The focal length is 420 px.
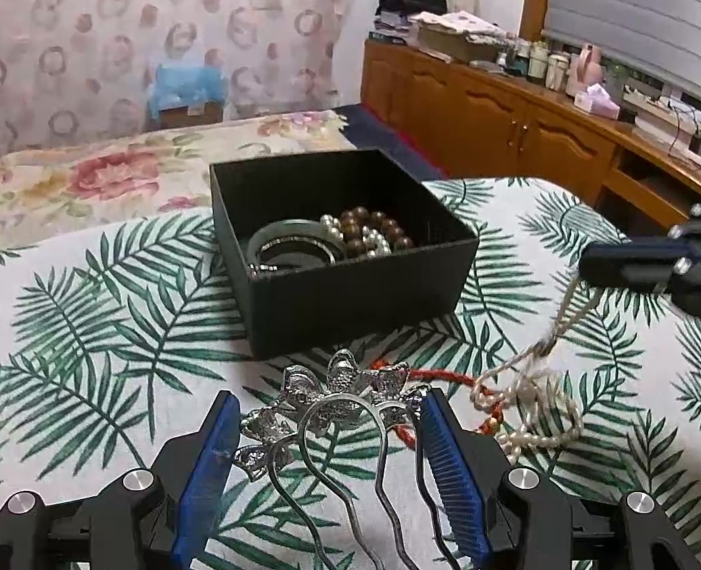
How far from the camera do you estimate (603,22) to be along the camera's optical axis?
1.283 metres

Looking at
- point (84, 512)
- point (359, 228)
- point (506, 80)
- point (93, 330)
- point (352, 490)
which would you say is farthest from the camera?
point (506, 80)

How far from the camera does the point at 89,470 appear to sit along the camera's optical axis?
0.485ft

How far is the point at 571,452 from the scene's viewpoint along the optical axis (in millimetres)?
185

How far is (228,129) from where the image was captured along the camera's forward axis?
1.254m

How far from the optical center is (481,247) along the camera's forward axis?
320 mm

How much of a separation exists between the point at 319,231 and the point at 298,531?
0.652 feet

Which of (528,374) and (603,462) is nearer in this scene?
(603,462)

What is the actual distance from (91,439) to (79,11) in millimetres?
2015

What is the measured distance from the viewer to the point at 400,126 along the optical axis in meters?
2.010

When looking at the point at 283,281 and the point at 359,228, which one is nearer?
the point at 283,281

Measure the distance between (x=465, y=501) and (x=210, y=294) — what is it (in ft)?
0.671

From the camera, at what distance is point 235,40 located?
173.1 cm

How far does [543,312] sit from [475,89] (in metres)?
1.530

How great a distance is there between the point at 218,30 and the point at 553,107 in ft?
5.022

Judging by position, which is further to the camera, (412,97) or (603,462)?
(412,97)

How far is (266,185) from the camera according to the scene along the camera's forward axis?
28.1 centimetres

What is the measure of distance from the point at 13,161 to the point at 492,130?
1.716 m

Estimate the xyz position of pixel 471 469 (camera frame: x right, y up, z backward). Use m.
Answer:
(0.027, -0.041, -0.083)

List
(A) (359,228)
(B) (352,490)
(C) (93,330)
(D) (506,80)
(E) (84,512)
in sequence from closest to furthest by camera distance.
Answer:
1. (E) (84,512)
2. (B) (352,490)
3. (C) (93,330)
4. (A) (359,228)
5. (D) (506,80)

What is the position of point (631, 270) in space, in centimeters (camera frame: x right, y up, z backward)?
(11.7, 0.7, -14.4)

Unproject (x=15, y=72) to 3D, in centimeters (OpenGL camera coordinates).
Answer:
(-150.7, 98.9, -124.1)

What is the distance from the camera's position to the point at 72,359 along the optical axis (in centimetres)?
19.2
